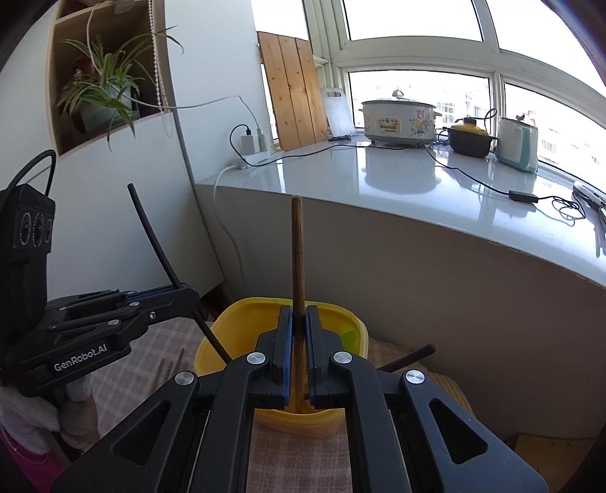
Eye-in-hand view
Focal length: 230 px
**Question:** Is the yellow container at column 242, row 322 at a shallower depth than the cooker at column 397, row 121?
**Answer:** Yes

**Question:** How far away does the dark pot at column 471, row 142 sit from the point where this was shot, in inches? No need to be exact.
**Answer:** 20 inches

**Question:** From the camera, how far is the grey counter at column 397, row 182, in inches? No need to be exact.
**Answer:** 14 inches

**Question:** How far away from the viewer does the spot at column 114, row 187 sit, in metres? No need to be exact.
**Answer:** 0.38 metres

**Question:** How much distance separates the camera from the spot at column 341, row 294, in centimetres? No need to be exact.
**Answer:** 38 centimetres

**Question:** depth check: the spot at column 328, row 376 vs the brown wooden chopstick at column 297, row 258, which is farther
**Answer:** The brown wooden chopstick at column 297, row 258

